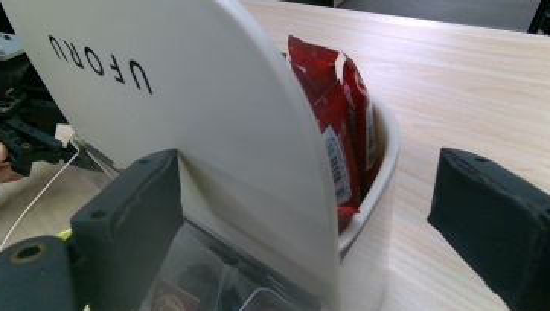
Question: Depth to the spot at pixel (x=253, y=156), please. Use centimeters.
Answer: about 7.8 centimeters

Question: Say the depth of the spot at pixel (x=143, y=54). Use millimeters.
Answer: about 83 millimeters

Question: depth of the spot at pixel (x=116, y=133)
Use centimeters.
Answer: about 13.2 centimeters

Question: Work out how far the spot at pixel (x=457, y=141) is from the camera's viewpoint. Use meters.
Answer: about 0.275 meters

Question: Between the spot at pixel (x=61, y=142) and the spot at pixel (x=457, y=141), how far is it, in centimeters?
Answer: about 34.1 centimeters

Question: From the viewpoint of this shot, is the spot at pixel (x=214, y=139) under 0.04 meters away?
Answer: nope

